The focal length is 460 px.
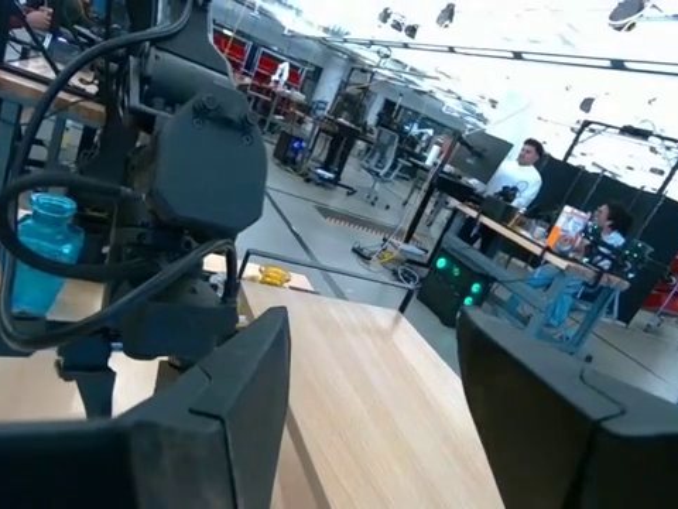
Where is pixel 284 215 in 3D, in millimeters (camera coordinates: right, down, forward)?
(-514, -366, 4293)

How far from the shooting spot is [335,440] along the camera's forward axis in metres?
0.297

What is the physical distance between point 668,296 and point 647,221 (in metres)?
1.501

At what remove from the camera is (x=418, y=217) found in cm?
435.1

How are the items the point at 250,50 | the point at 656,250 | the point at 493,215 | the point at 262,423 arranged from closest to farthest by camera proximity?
the point at 262,423
the point at 493,215
the point at 656,250
the point at 250,50

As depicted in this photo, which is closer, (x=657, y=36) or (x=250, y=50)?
(x=657, y=36)

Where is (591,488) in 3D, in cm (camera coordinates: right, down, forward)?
(3.3, 3.1, 6.1)

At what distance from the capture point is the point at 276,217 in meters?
4.221

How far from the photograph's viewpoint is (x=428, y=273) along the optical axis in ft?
12.525

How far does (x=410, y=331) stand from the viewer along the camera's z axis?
0.505 meters

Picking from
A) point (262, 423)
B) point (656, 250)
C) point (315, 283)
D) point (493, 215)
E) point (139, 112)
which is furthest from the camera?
point (656, 250)

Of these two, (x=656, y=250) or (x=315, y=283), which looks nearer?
(x=315, y=283)

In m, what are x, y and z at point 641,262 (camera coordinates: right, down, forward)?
(2.232, 0.057, 3.425)

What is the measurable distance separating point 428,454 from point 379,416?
0.043 metres

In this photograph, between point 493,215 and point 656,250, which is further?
point 656,250

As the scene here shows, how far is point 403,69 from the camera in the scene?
527.8 centimetres

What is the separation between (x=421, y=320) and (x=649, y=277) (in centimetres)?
235.9

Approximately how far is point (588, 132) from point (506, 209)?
1598 mm

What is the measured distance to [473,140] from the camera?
4.124 m

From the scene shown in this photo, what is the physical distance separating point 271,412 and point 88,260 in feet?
1.991

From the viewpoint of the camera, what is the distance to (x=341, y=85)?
536.7cm

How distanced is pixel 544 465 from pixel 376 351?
368 millimetres

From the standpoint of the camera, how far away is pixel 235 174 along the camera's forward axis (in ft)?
0.795
